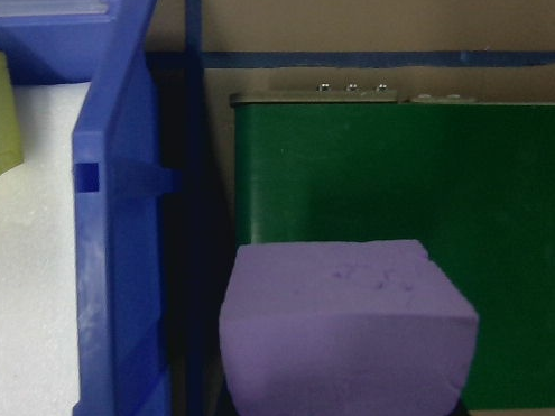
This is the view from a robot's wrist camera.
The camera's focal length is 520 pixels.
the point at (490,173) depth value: 24.6 centimeters
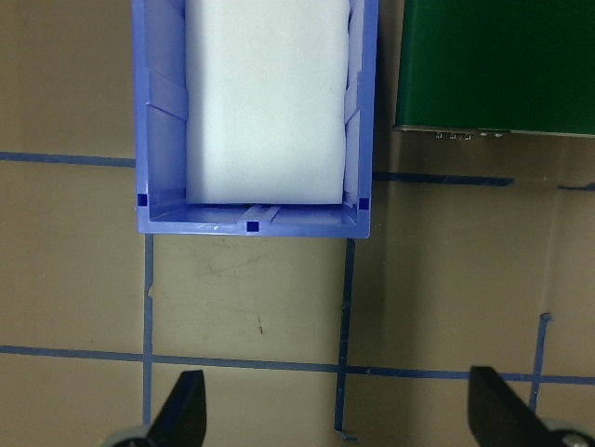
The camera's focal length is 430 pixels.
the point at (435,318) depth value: 51.5 centimeters
